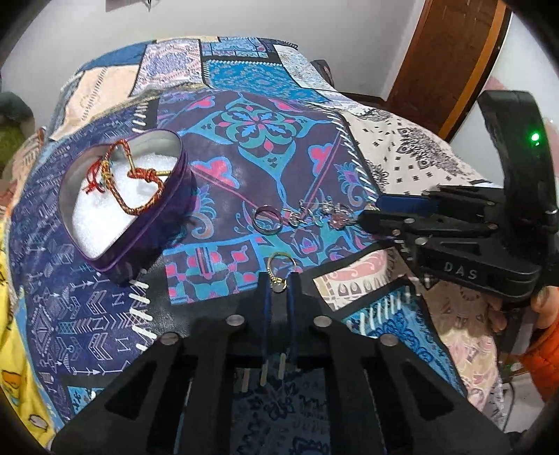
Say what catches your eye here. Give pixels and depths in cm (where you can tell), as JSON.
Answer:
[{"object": "gold ring", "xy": [281, 266]}, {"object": "purple tin", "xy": [140, 224], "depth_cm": 9.2}, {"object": "silver ring", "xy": [267, 219]}, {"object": "braided bracelet", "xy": [140, 189]}, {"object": "quilt", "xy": [245, 147], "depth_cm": 16.4}]

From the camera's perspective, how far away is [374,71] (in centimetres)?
145.1

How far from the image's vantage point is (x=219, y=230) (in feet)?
0.451

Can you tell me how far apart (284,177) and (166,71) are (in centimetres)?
47.0

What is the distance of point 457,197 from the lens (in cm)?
12.8

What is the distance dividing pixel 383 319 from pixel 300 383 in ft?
0.222

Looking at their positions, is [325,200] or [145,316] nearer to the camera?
[145,316]

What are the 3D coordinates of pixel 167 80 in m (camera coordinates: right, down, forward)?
(-0.247, -0.317, 0.342)

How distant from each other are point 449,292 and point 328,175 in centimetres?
14.5

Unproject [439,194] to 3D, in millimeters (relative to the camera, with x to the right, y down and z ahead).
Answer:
(132, -26, 142)

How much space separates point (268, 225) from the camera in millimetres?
149

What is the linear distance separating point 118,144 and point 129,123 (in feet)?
0.229

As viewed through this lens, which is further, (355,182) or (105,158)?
(355,182)

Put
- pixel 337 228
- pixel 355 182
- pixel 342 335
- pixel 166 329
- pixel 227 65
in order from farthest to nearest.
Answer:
pixel 227 65 > pixel 355 182 > pixel 337 228 > pixel 166 329 > pixel 342 335

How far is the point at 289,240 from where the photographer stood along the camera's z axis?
14.5 centimetres

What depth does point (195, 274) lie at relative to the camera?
0.375 ft

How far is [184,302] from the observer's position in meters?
0.103

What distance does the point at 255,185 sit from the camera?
158 millimetres
